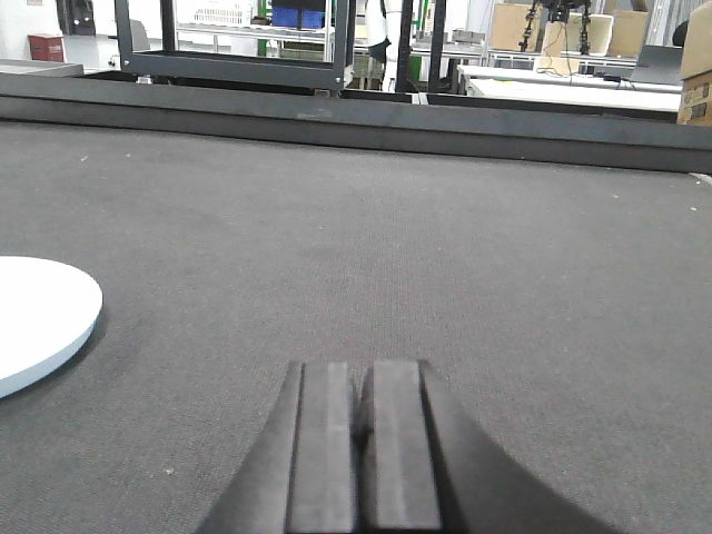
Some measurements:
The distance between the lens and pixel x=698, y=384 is 38 centimeters.
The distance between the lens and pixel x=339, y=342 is 41 centimeters.
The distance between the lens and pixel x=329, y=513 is 8 centimeters.
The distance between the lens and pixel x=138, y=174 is 74 centimeters.
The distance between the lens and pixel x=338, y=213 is 67 centimeters.
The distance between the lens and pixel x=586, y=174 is 90 centimeters.
